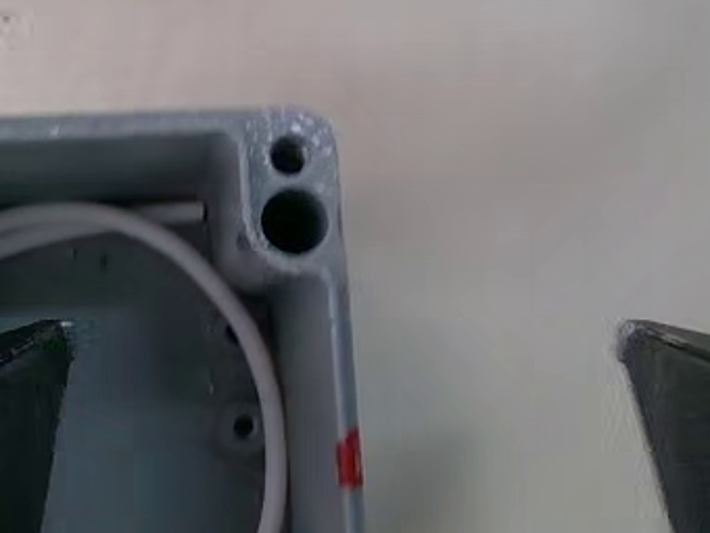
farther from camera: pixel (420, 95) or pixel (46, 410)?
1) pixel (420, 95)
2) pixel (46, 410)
1
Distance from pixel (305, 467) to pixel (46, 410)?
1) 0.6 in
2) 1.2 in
2
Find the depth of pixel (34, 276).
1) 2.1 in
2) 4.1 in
2
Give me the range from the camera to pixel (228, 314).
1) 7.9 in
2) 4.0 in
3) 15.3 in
2
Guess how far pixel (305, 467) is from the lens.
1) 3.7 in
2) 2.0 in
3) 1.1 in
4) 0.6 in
1
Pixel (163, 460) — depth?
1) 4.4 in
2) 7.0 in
1
